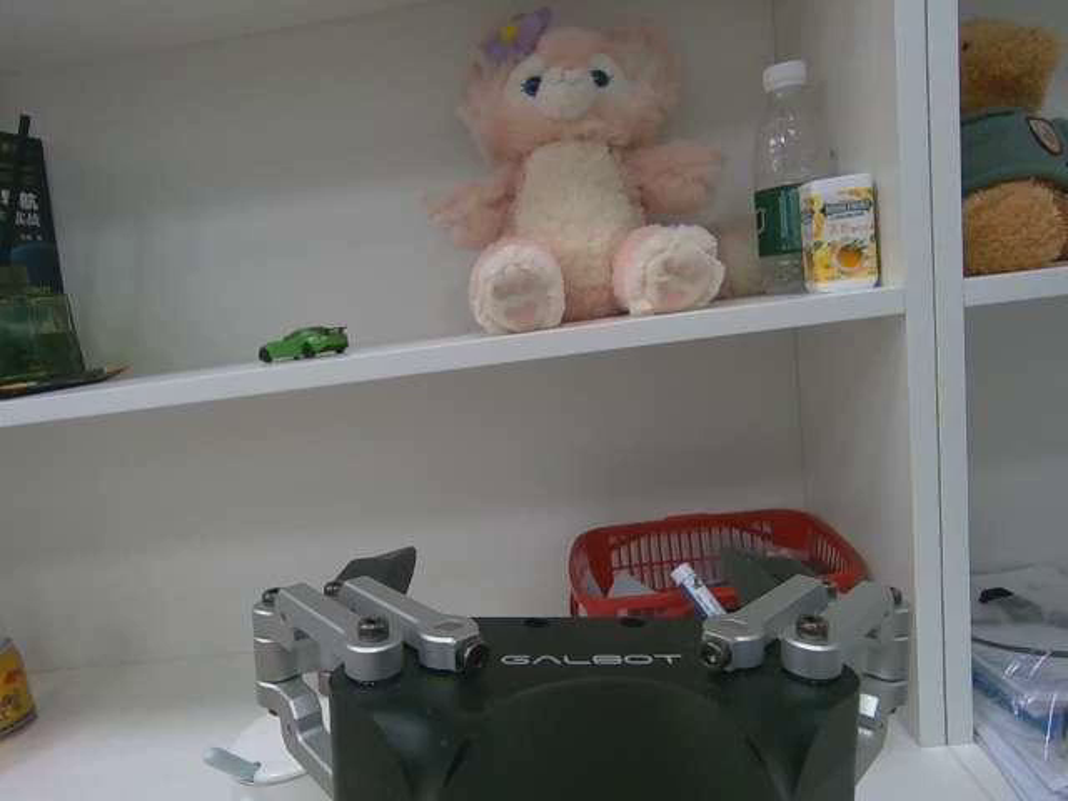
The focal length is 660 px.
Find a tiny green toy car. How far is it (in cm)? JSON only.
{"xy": [306, 342], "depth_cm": 52.7}
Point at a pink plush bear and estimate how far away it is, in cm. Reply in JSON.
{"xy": [564, 107], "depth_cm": 53.3}
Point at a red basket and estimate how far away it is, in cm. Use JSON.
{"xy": [646, 551], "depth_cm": 71.5}
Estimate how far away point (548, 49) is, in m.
0.540
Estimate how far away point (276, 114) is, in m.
0.670
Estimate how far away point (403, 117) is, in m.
0.661
